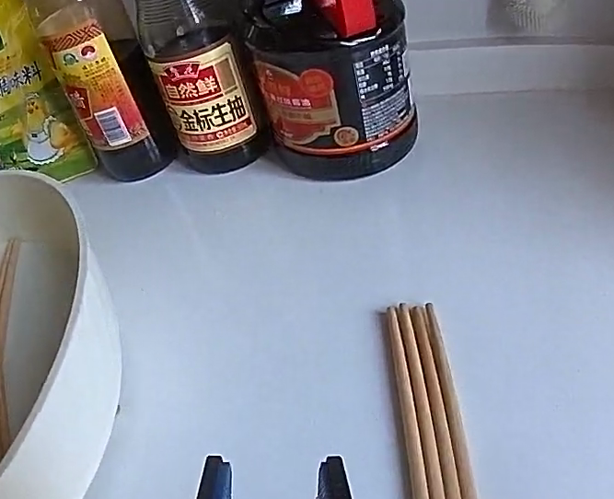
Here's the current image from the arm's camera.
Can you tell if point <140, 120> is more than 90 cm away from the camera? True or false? false
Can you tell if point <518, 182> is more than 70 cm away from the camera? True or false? false
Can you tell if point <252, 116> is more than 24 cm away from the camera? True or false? true
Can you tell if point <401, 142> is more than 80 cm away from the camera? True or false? false
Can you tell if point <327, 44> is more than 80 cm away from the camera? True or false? false
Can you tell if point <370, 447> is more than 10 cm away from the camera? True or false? true
